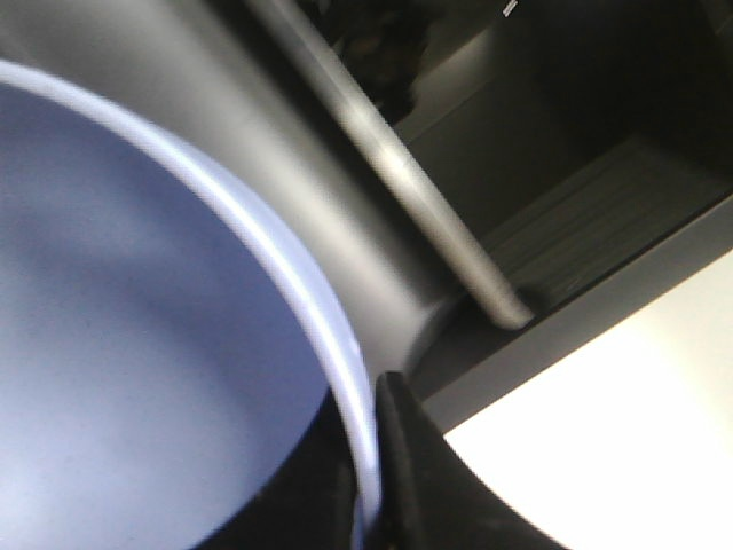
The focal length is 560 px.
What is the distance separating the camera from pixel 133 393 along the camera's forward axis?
15.7 centimetres

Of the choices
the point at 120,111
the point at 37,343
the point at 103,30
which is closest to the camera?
the point at 120,111

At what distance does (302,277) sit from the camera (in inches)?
3.74

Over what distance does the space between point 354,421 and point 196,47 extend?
0.924ft

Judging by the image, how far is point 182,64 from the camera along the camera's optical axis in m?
0.313

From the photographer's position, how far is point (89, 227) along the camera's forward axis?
145 millimetres

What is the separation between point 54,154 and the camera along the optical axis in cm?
12.8

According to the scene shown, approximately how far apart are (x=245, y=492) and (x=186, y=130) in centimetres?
23.0

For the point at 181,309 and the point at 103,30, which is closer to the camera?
the point at 181,309

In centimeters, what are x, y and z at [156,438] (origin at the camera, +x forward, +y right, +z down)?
(15.5, -5.9, 4.8)

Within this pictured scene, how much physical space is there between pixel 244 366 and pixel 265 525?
0.084 meters

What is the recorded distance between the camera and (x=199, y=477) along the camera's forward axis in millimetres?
150

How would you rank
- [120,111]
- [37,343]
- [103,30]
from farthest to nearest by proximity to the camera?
[103,30] → [37,343] → [120,111]

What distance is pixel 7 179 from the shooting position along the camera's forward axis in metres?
0.133

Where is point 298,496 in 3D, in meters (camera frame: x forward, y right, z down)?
(0.072, -0.009, 0.030)

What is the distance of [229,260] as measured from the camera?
137mm

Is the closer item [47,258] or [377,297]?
[47,258]

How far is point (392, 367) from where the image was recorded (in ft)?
1.201

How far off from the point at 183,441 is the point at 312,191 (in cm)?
21.4

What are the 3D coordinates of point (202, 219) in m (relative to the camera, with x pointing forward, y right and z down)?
(0.134, -0.040, -0.010)

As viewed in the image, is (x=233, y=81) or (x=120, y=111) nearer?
(x=120, y=111)

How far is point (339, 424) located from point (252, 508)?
0.95 inches

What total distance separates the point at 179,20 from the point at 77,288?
20.9 cm
